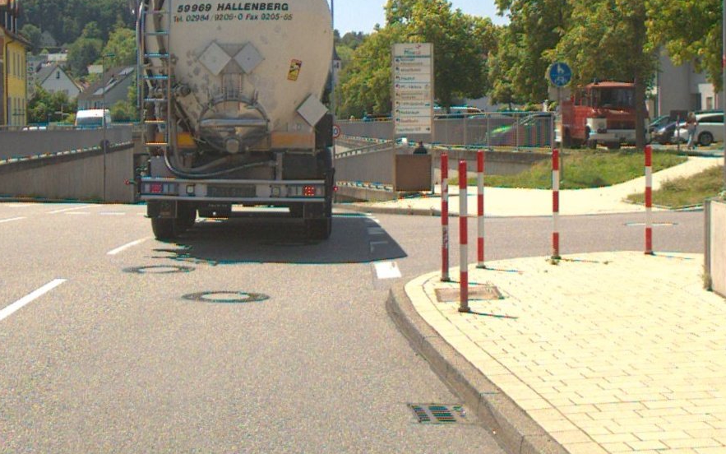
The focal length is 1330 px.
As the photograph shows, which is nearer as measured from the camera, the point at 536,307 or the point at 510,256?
the point at 536,307

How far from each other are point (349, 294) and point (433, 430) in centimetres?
569

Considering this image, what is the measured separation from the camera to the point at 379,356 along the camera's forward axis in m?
9.15

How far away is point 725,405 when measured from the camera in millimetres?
6869

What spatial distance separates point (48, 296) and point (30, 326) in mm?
1837

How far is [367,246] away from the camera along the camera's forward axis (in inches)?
681

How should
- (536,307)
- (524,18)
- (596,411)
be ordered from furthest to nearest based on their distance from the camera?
(524,18)
(536,307)
(596,411)

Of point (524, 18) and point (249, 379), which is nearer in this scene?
point (249, 379)

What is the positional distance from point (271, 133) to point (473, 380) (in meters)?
8.83

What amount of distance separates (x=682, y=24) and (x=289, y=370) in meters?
23.4

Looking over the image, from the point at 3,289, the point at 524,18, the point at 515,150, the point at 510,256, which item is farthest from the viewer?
the point at 524,18

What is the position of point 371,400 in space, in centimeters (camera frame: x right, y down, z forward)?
(4, 93, 762)

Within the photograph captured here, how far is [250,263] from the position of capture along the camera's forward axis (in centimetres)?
1511

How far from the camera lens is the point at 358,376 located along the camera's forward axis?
845cm

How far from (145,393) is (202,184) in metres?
8.42

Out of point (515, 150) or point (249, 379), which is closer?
point (249, 379)

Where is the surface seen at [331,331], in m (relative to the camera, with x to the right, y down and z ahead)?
(-0.24, 0.75, 10.12)

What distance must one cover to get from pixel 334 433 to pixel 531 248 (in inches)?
371

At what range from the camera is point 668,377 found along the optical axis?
24.7 ft

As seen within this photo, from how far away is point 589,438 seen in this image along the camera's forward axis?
6256 mm

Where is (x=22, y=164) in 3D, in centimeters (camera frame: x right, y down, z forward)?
(-1316, -227, 5054)

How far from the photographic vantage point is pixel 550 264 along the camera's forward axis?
1313 cm

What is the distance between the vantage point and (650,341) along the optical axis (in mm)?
8754
